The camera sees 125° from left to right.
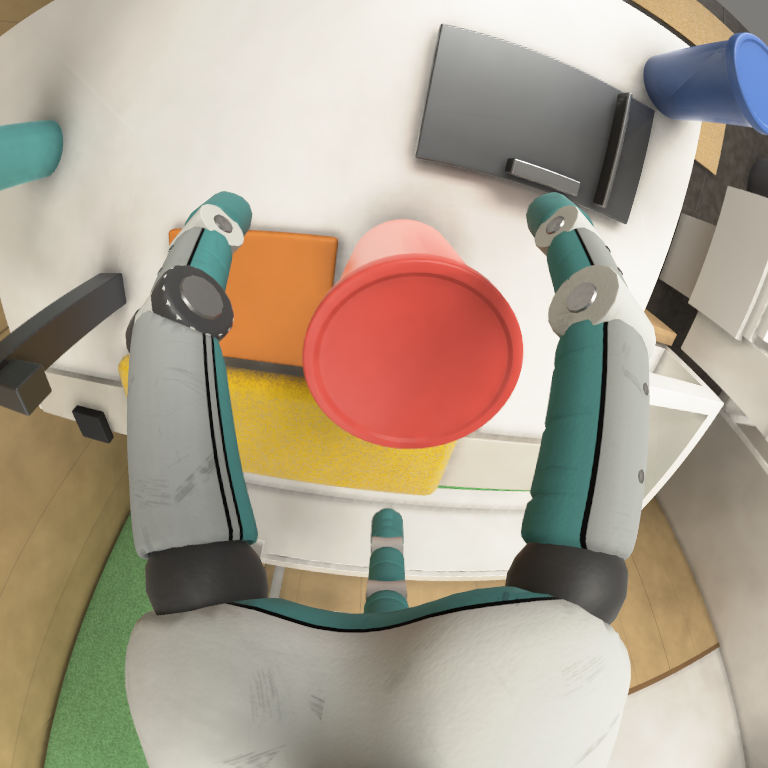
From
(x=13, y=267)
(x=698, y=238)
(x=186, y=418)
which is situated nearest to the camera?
(x=186, y=418)

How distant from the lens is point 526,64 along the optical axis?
0.173 meters

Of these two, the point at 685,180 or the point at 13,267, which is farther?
the point at 13,267

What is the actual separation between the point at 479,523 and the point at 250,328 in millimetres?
1322

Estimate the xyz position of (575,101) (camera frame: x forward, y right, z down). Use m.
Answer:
(0.185, 0.153, -0.226)

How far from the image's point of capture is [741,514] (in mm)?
1101

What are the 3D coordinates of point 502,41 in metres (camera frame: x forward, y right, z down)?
(0.163, 0.089, -0.259)

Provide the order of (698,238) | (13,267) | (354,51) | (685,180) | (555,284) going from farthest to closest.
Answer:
(698,238)
(13,267)
(685,180)
(354,51)
(555,284)

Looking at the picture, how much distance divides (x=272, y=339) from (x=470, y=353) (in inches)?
9.01

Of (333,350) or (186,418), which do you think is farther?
(333,350)

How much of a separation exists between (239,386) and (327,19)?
13.50 inches

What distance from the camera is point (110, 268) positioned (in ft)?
0.917

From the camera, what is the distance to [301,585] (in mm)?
1217

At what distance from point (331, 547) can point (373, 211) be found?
1183 millimetres

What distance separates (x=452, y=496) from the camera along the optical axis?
135.6cm

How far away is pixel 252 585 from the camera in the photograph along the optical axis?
0.040 m

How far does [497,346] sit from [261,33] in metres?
0.302

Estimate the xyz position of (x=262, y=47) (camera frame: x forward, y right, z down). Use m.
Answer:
(0.174, -0.096, -0.267)

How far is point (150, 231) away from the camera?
26.2 cm

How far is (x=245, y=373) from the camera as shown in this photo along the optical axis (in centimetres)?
33.3

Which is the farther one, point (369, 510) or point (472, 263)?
point (369, 510)

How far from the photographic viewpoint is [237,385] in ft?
1.073

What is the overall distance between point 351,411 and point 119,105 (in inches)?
14.01
